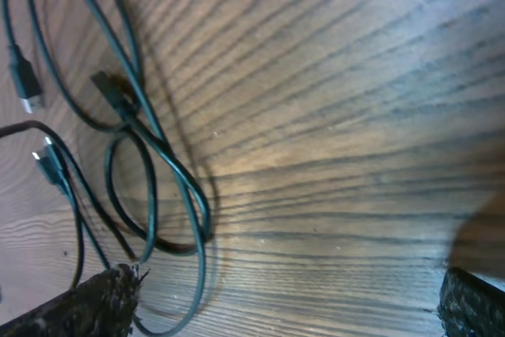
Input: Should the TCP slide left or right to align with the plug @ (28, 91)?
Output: Left
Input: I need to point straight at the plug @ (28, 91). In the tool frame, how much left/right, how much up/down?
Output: Left: 20.0 centimeters / up: 2.9 centimeters
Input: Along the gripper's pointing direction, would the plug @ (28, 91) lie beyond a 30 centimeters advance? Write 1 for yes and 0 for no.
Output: 0
